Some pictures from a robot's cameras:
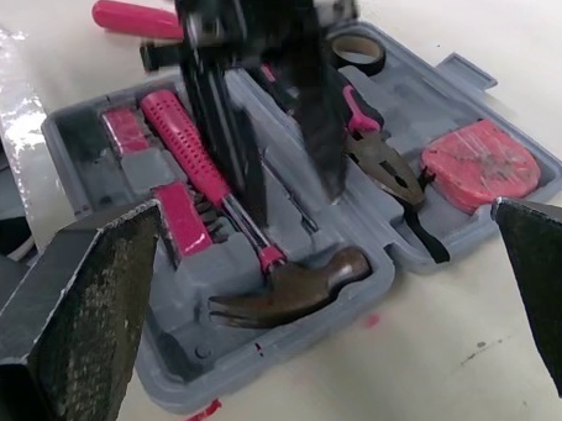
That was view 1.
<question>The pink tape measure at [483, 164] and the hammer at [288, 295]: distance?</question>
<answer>5.4 in</answer>
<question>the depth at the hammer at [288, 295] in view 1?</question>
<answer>8.4 in</answer>
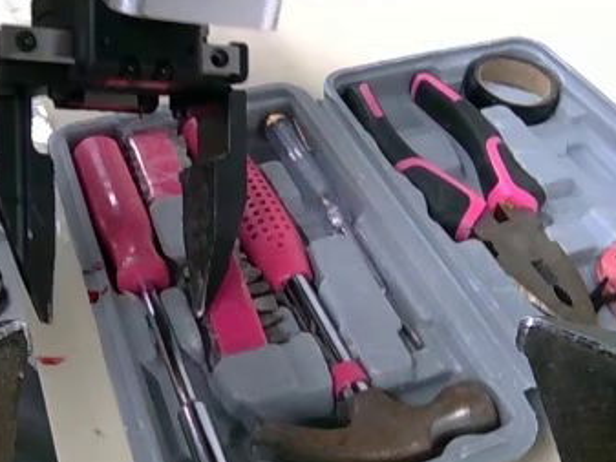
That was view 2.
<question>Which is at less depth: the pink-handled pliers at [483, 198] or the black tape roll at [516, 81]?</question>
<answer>The pink-handled pliers</answer>
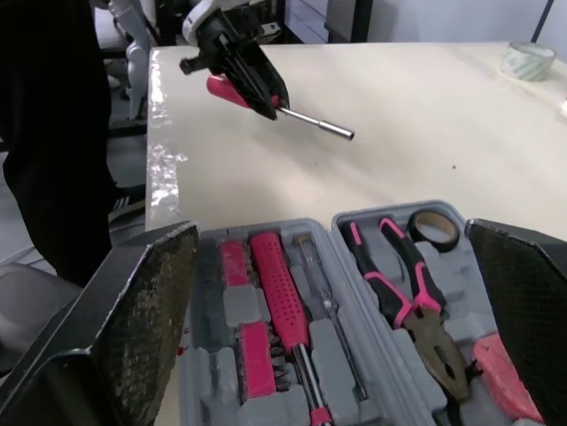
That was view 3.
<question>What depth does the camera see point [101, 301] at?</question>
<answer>2.4 in</answer>
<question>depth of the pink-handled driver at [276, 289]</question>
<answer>10.7 in</answer>
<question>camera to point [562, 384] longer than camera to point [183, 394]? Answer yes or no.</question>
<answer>No</answer>
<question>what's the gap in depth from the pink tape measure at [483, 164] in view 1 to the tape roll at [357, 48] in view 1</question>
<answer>3.5 in</answer>
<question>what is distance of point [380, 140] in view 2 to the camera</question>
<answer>12.5 in</answer>
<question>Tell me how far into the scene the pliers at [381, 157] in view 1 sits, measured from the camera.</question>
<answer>10.7 in</answer>
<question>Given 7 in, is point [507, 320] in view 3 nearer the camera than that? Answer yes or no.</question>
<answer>Yes</answer>
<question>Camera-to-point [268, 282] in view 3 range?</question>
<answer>10.9 in</answer>
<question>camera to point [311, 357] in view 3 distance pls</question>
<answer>9.4 in</answer>
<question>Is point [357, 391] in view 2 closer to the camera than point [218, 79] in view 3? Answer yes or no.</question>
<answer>Yes</answer>
